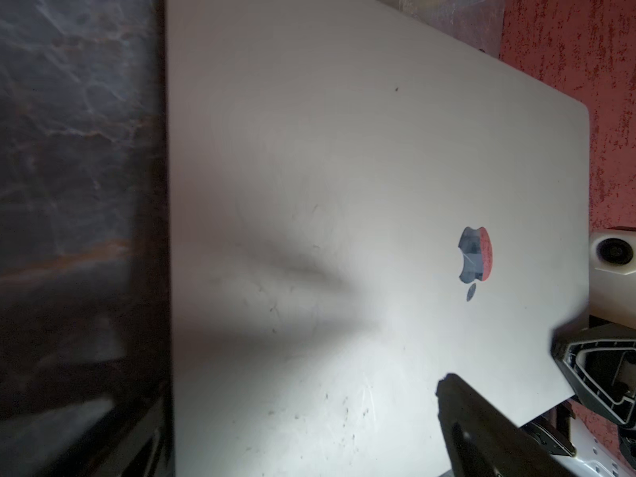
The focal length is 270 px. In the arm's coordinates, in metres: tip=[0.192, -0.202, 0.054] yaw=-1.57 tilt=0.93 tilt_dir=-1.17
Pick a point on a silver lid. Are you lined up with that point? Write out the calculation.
Silver lid: at (342, 186)
Where the gripper would land, going straight down: (284, 374)
Error right in the picture ~ 0.029 m
Error up in the picture ~ 0.067 m
Picture right, in the arm's axes = (cos(yaw), sin(yaw)) = (cos(-1.57), sin(-1.57)) = (0.001, -1.000)
Picture up, in the arm's axes = (-sin(yaw), cos(yaw)) = (1.000, 0.001)
Move = error right * picture right + error up * picture up = 0.029 * (0.001, -1.000) + 0.067 * (1.000, 0.001) = (0.067, -0.029) m
Target = tip + move = (0.192, -0.202) + (0.067, -0.029) = (0.259, -0.231) m
Length of the move = sqrt(0.067**2 + (-0.029)**2) = 0.073 m
Lined up (within 0.02 m)? 0.073 >= 0.02, so no
